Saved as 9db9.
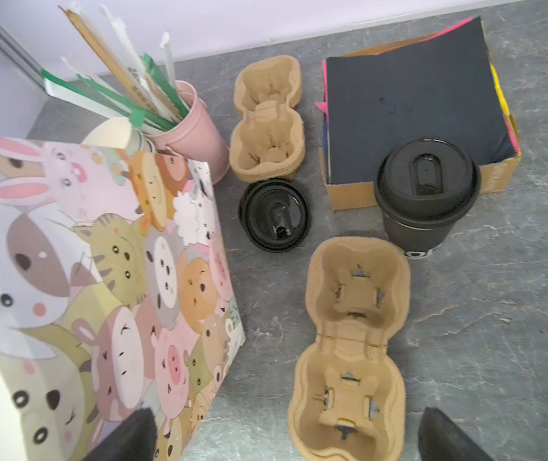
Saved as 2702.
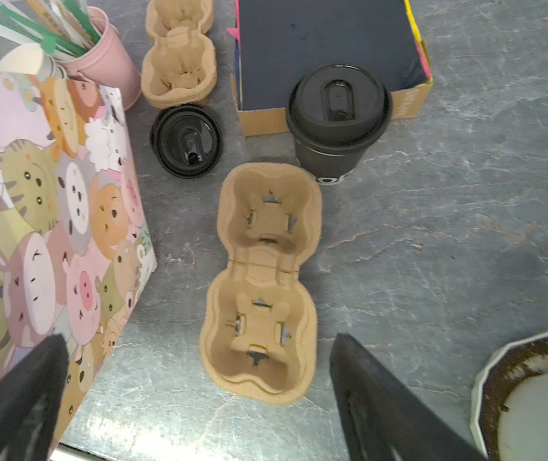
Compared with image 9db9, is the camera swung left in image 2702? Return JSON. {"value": "no"}
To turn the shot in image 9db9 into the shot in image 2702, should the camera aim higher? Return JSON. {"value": "no"}
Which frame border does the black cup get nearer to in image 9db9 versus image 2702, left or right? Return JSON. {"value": "right"}
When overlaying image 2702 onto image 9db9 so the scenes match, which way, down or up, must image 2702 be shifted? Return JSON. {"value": "down"}
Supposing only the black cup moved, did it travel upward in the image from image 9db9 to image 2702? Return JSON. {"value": "yes"}
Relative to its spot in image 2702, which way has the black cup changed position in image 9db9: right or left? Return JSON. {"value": "right"}
